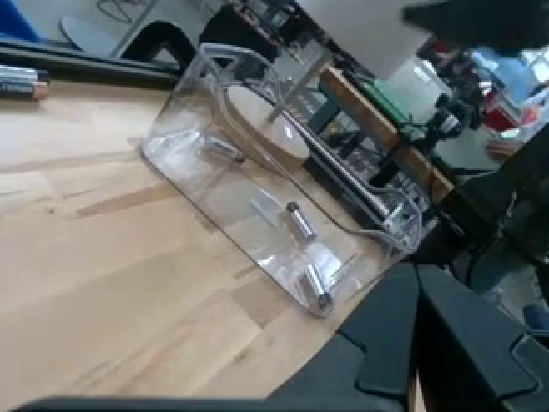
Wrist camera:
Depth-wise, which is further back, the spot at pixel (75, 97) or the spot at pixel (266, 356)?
the spot at pixel (75, 97)
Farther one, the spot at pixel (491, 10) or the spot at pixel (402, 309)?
the spot at pixel (491, 10)
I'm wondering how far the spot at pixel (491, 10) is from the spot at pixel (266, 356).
approx. 294 mm
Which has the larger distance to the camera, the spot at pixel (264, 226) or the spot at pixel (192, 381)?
the spot at pixel (264, 226)
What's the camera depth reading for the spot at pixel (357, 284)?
approx. 600 mm
